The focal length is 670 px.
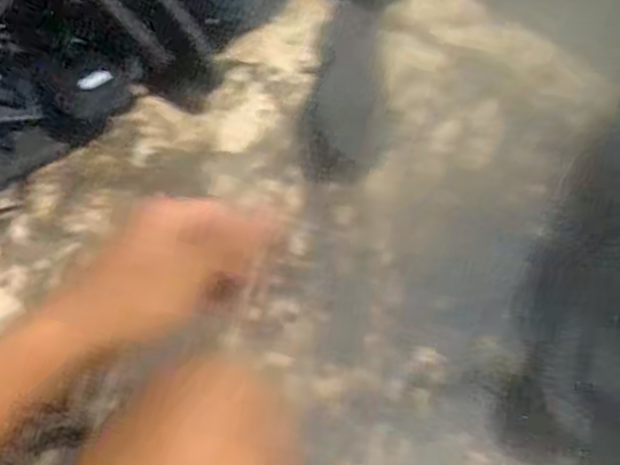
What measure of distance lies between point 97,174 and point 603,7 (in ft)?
2.020

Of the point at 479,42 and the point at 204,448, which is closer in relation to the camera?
the point at 204,448

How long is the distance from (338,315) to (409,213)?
13.7cm

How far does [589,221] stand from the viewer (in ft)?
2.154

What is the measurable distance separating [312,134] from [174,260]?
1.295ft

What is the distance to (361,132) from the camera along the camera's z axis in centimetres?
72.0

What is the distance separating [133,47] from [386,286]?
13.99 inches

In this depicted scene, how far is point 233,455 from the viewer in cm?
39.6

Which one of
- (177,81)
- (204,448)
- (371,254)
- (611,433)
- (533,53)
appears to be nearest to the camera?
(204,448)

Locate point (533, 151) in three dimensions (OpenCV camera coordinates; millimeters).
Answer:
(234, -85, 716)

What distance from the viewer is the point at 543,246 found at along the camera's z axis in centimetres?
64.7

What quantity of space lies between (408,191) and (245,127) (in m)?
0.186

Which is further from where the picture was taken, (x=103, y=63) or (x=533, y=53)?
(x=533, y=53)

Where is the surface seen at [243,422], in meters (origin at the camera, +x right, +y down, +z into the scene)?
(-0.041, 0.116, 0.408)

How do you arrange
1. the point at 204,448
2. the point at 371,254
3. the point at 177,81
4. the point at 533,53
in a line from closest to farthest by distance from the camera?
the point at 204,448 < the point at 371,254 < the point at 177,81 < the point at 533,53

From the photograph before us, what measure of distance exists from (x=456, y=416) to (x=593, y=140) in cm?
33.7

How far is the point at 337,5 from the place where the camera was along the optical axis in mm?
793

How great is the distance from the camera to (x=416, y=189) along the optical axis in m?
0.687

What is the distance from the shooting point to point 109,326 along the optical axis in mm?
337

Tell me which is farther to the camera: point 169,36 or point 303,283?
point 169,36

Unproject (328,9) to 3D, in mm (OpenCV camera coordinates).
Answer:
(21, -264, 789)

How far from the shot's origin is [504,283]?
2.056 feet

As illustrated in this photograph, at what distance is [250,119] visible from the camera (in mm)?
720
